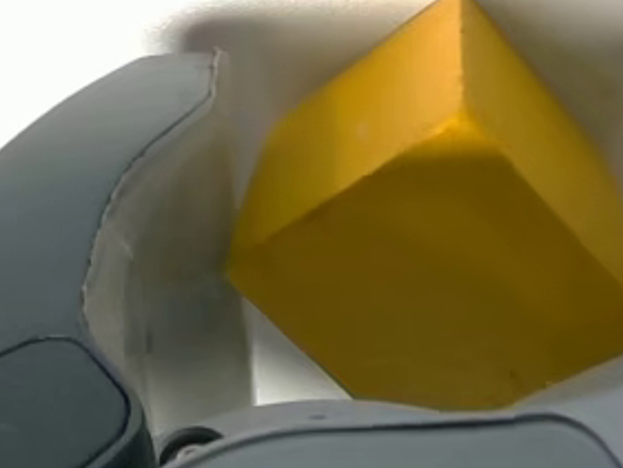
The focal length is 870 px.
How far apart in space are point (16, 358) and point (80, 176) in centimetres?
2.5

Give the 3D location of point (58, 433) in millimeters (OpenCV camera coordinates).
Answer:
(-20, 16, 68)

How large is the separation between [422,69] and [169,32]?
0.153 feet

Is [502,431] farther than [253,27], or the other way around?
[253,27]

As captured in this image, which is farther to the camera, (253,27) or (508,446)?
(253,27)

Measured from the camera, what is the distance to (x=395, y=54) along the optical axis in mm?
124

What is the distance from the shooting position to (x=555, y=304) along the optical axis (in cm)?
11.4

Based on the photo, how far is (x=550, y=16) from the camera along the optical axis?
0.129 meters

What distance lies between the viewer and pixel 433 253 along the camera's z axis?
0.111 metres

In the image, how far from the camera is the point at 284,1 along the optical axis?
0.437 feet

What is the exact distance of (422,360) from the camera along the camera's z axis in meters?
0.122

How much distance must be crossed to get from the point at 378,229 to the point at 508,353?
0.086 feet

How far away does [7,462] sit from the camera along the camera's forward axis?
0.066 m

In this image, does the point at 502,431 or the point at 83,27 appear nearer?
the point at 502,431

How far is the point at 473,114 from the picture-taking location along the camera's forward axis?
0.101 metres

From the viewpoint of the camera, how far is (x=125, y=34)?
141mm

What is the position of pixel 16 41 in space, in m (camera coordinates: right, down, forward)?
(-0.051, -0.034, 0.144)

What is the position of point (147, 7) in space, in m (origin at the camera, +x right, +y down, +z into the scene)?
(-0.027, -0.037, 0.137)

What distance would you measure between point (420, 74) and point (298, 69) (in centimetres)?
3.2
